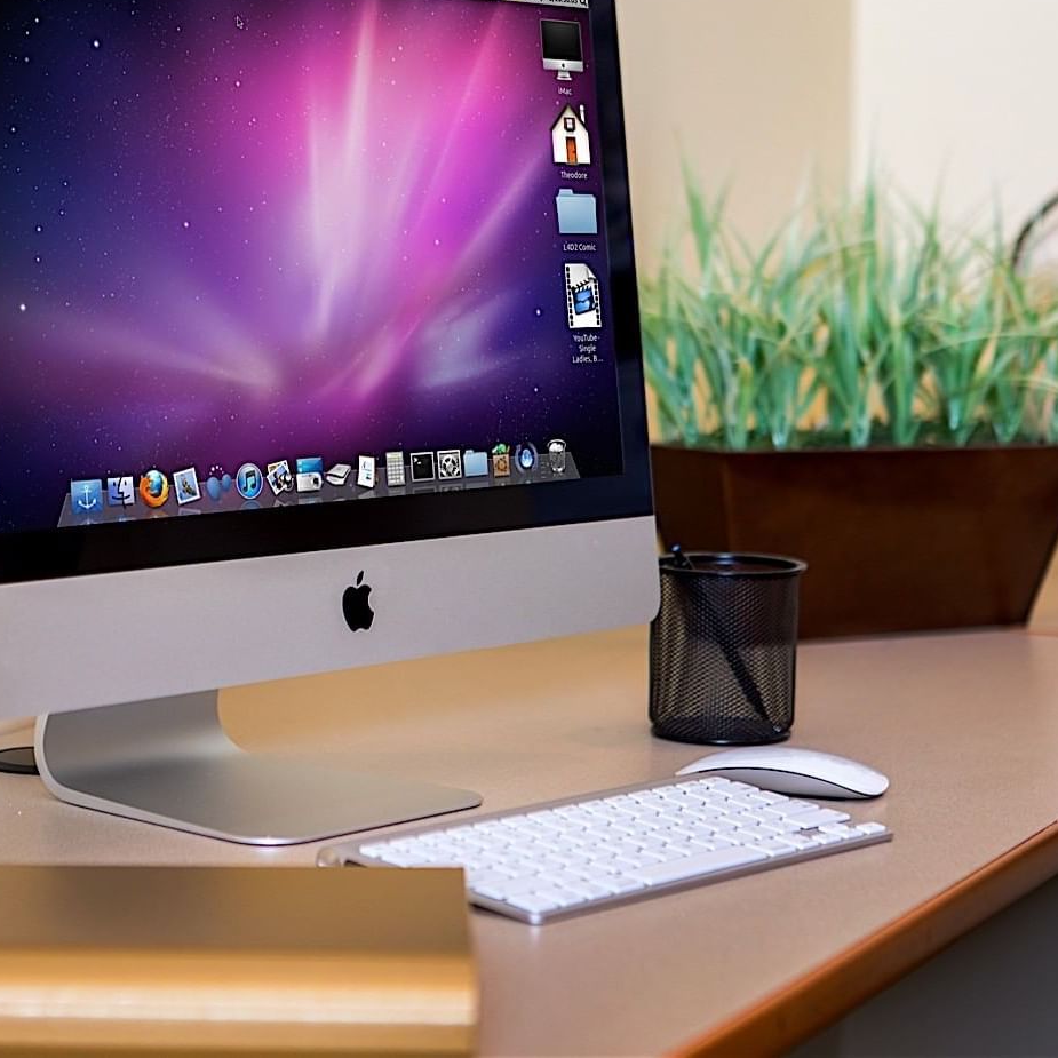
What's the distance from my viewpoint to the silver aluminum stand? Report lengths in feet.
4.5 feet.
Is the copper rectangular planter farther from the camera than the white magic mouse, or is it the other way around?
The copper rectangular planter.
What's the distance from my viewpoint to the imac computer? Report lengths in feet.
4.3 feet.
Give me the direct distance from the white magic mouse at column 794, row 772 to the spot at pixel column 154, row 357. Report lengths in feet.
1.2 feet.
how far away is the black mesh pen cup from the camera in this shot
Report lengths in feet.
4.8 feet.
